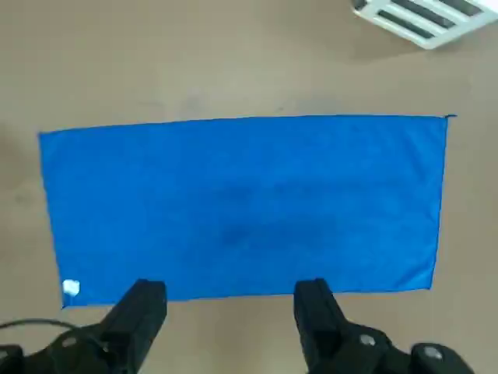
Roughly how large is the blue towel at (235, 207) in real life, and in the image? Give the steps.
True size ≈ 74.2 cm
Opposite edges: (50, 216), (440, 199)
Size in pixels = √((440 − 50)² + (216 − 199)²) = 390 px
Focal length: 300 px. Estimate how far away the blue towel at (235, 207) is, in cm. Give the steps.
Distance = focal length × true size / size in pixels = 300 × 74.2 / 390 = 57.1 cm
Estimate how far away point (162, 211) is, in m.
0.56
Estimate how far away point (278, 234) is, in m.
0.58
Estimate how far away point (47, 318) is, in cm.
60.4
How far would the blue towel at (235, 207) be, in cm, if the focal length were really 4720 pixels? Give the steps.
Distance = focal length × true size / size in pixels = 4720 × 74.2 / 390 = 898.0 cm
